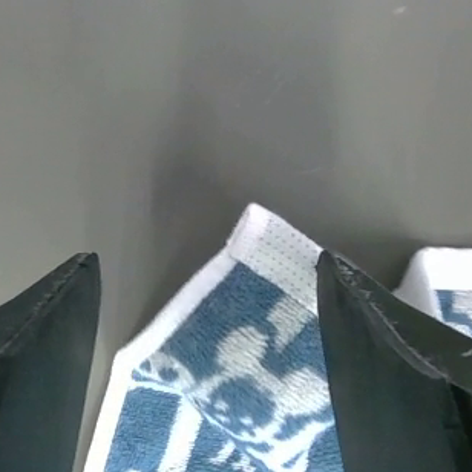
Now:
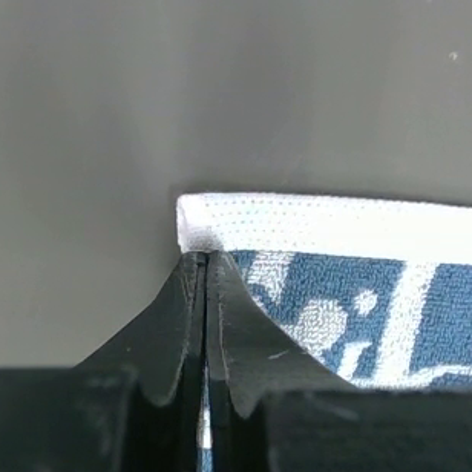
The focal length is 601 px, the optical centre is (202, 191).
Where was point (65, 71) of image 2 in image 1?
[107, 8]
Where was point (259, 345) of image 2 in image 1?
on the gripper
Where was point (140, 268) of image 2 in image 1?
[160, 170]
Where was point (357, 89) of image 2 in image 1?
[333, 31]
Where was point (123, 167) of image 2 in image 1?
[149, 86]
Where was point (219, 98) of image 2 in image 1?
[225, 34]
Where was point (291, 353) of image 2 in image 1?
on the gripper
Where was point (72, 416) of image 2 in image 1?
on the gripper
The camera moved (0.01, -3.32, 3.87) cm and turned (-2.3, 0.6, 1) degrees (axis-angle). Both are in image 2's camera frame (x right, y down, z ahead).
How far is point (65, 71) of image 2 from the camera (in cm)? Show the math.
Match in image 1: (107, 8)
Lens distortion: small
With the camera's turn undone = (107, 8) rotated by (2.3, -0.6, -1) degrees = (96, -17)
Parallax in y = -17 - 71 = -88 px
Pixels from centre = -17 - 191 = -208 px
Depth = (focal length × move down - pixels from centre × move ahead) / parallax = (601 × (-3.32) - (-208) × 3.87) / (-88) = (-1995.32 - (-804.96)) / (-88) = -1190.36 / (-88) = 13.5 cm
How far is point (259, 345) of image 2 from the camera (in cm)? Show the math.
Match in image 1: it moves with the camera, so can't triangulate
Depth ≈ 8.9 cm
